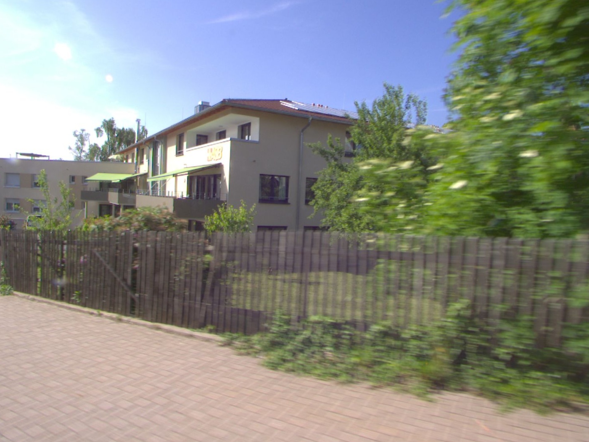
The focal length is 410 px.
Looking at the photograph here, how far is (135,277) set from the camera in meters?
6.28

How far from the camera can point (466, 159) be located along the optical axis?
421 cm

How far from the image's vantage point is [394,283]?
4044 mm

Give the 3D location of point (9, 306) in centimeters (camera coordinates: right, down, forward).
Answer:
(-491, 141, 681)

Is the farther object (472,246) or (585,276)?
(472,246)

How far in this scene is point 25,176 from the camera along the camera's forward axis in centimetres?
4743

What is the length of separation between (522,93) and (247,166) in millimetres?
20051

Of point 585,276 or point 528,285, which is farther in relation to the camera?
point 528,285

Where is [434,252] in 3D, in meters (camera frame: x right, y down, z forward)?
(1.29, 0.28, 3.92)

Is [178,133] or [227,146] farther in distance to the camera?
[178,133]

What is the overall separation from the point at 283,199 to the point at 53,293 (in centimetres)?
1848

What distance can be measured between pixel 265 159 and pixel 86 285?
59.1ft

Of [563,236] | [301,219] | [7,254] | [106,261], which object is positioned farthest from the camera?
[301,219]

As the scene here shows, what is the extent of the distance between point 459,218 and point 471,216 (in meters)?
0.11

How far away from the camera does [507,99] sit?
4.70 m

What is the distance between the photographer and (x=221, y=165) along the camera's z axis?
23.5 meters

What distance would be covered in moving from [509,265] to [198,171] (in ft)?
73.1

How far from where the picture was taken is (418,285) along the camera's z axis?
4342 mm

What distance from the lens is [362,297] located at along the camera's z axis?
14053mm

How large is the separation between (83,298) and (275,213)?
59.6ft

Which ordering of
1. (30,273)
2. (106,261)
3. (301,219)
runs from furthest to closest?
(301,219) > (30,273) > (106,261)

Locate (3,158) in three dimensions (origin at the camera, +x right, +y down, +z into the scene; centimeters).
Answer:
(-3503, -724, 4751)

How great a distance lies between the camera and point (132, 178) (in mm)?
46367
